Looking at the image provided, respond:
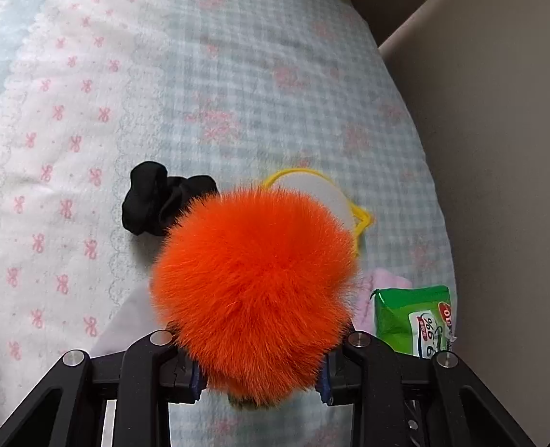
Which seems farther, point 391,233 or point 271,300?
point 391,233

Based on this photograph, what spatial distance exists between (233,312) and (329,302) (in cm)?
2.7

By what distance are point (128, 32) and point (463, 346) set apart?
0.73 meters

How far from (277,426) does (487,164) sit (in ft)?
1.74

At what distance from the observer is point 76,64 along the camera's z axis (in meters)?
0.22

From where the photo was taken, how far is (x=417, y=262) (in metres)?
0.34

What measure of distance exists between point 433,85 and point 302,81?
390mm

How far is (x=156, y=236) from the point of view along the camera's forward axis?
226 mm

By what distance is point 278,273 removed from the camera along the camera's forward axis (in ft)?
0.25

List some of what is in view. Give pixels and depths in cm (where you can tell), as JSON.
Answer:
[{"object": "orange fluffy plush", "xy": [254, 287], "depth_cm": 7.3}, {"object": "beige wall", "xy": [527, 155]}, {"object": "black scrunchie", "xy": [160, 203], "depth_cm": 19.9}]

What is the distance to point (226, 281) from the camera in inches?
2.88

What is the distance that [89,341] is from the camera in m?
0.18

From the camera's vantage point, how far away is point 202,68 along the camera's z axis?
0.28 m

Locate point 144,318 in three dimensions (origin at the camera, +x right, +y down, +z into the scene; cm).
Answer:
(-9.8, 7.3, 20.3)

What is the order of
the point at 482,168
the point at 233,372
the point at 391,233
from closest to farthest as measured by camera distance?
the point at 233,372
the point at 391,233
the point at 482,168

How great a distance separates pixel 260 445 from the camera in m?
0.21

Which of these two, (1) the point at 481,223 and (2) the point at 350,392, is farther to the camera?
(1) the point at 481,223

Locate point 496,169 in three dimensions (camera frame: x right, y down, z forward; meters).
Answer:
(0.403, -0.091, 0.422)
